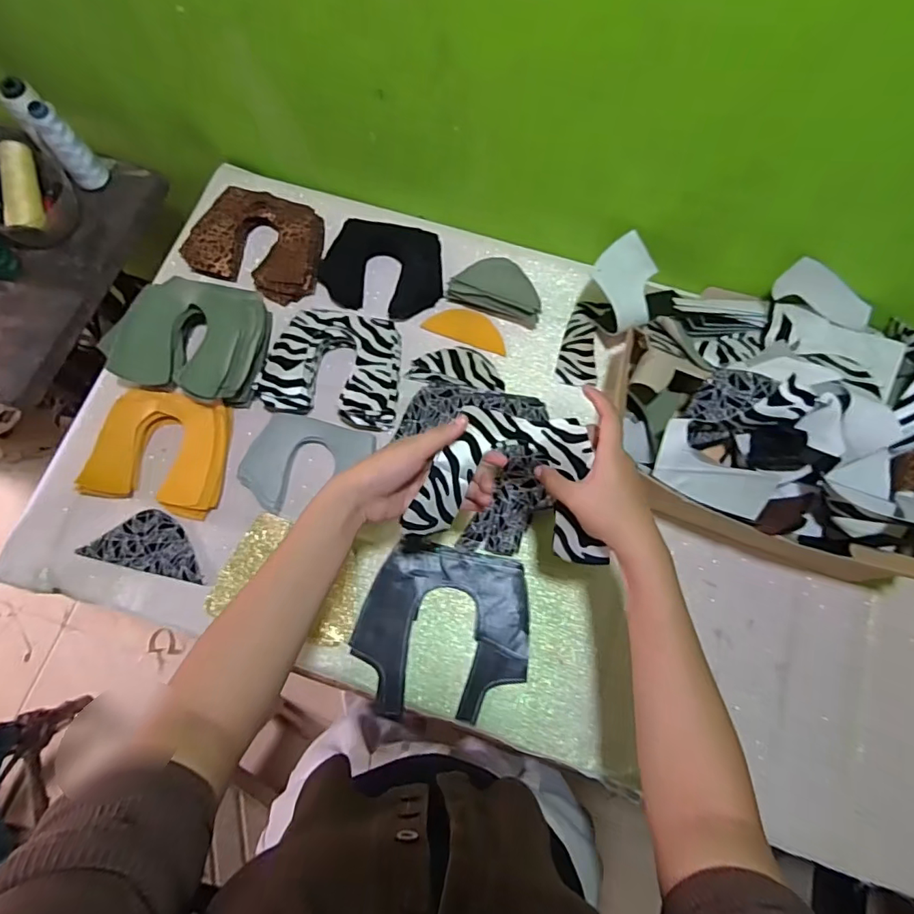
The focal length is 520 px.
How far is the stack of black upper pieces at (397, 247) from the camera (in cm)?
69.3
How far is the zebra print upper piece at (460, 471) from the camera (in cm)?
45.9
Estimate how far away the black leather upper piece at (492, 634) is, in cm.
57.5
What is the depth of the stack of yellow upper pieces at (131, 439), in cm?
61.9
